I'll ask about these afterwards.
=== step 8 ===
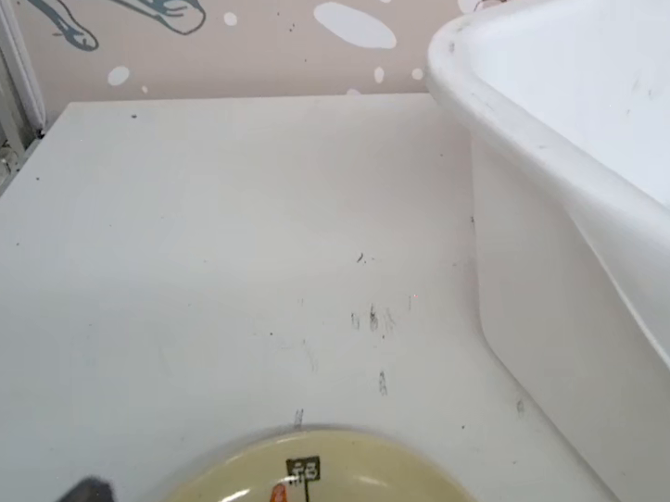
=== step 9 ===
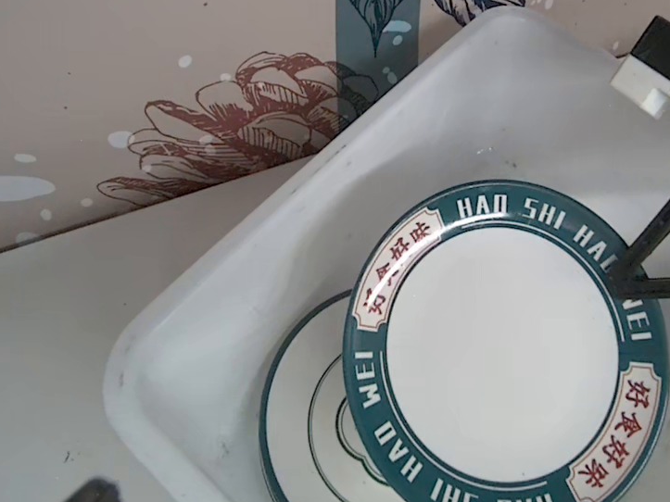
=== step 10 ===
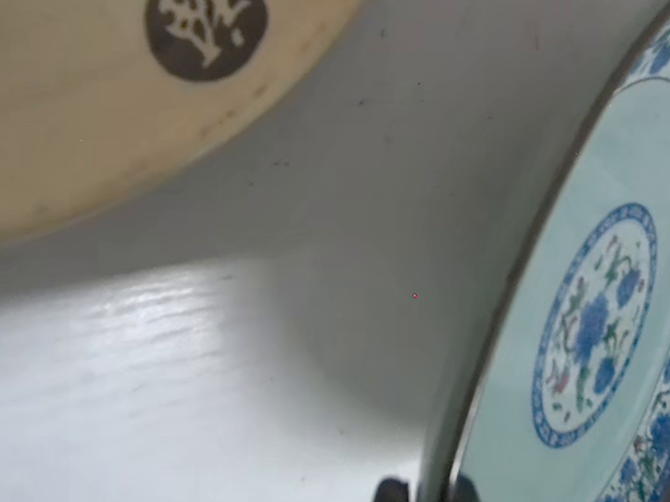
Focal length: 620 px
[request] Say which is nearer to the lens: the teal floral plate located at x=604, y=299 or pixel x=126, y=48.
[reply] pixel x=126, y=48
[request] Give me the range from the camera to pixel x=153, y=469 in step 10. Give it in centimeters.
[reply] 13.3
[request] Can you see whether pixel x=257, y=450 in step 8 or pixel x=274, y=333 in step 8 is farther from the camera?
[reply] pixel x=274, y=333 in step 8
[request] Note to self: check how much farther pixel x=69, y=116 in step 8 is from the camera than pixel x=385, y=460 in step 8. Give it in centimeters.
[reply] 23.1
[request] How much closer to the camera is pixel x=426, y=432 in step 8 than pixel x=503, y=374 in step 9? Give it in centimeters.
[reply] 7.4
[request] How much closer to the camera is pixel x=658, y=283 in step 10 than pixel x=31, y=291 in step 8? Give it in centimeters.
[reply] 21.2
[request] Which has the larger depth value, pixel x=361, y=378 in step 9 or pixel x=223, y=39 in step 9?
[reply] pixel x=223, y=39 in step 9
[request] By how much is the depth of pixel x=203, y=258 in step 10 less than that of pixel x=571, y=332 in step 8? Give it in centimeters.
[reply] 10.5
